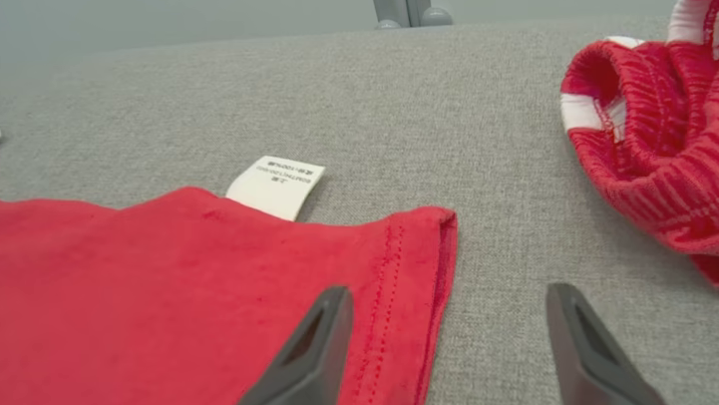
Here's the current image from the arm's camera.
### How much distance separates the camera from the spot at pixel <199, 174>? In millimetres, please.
About 224 mm

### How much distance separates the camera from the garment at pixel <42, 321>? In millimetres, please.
About 173 mm

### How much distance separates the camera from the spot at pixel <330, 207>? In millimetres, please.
About 187 mm

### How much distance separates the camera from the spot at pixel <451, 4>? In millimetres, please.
About 607 mm

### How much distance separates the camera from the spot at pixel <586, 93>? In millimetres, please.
About 182 mm

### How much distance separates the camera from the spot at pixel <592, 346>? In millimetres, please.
About 81 mm

